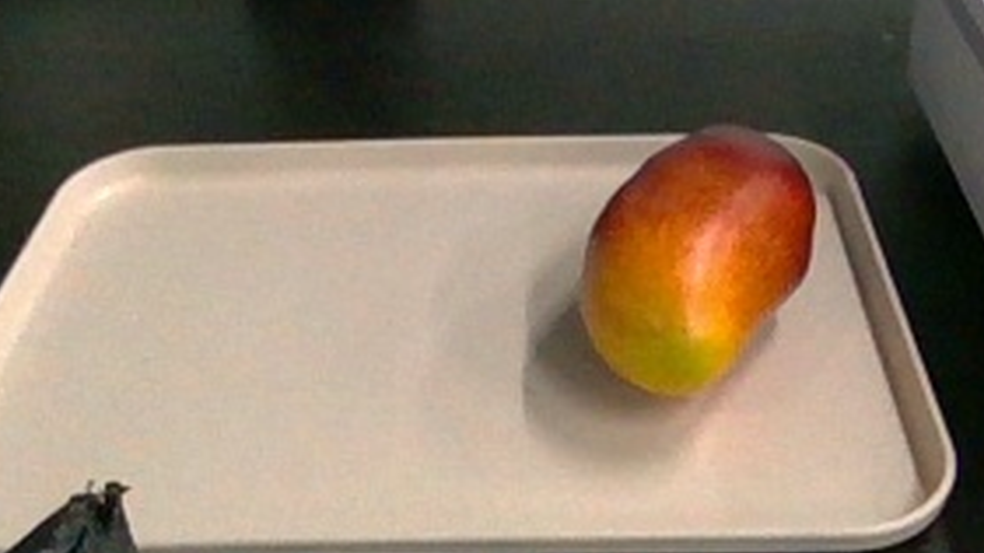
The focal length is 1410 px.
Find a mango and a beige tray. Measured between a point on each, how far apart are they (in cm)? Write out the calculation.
Mango: pixel (702, 243), depth ≈ 42.3 cm
Beige tray: pixel (320, 351), depth ≈ 46.8 cm
Gap across the image ≈ 12.8 cm
Depth gap = 46.8 - 42.3 = 4.5 cm
Straight-line distance = √(gap across the image² + depth gap²) = √(12.8² + 4.5²) = 13.6 cm
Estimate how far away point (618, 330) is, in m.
0.416
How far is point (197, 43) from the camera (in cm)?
68.8
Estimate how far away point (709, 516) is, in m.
0.397
